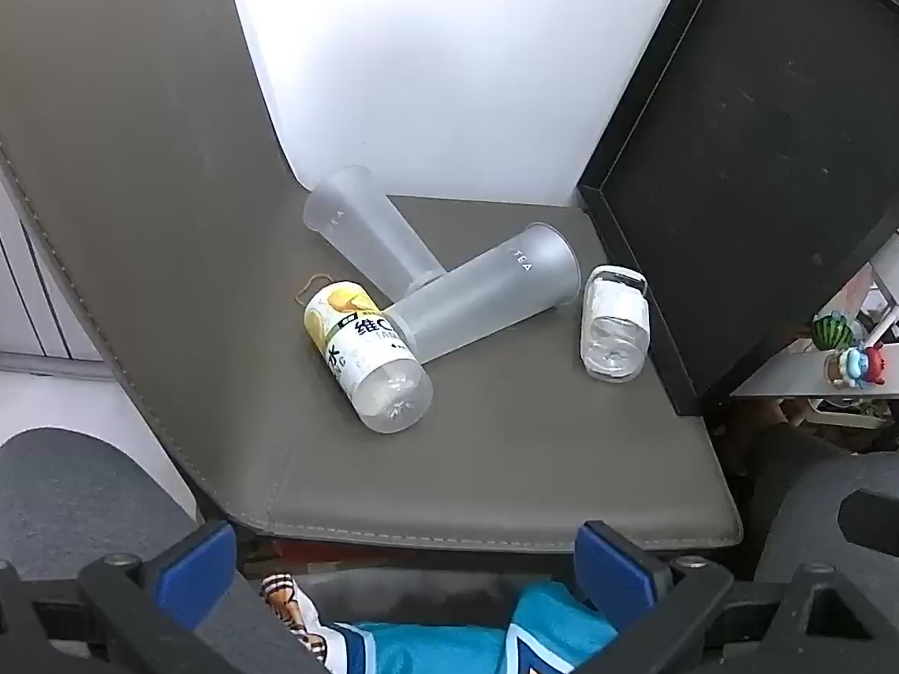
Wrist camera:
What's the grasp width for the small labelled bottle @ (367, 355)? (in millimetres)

59

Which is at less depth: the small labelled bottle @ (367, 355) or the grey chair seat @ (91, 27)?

grey chair seat

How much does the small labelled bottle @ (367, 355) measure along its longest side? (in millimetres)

136

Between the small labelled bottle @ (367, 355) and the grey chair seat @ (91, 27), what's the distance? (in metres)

0.299

